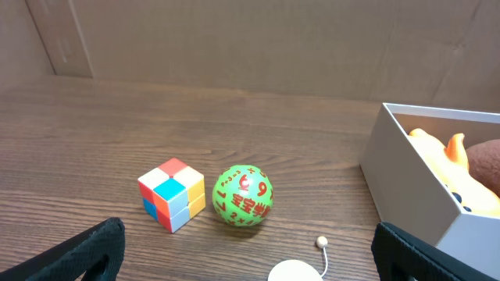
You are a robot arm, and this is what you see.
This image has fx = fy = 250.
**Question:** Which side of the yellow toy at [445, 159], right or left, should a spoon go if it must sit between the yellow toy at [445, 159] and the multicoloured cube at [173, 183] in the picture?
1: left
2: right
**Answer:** 1

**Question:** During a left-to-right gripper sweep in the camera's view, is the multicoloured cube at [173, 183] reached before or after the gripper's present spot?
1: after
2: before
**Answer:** 2

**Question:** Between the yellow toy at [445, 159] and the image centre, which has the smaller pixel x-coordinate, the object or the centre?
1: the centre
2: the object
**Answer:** 1

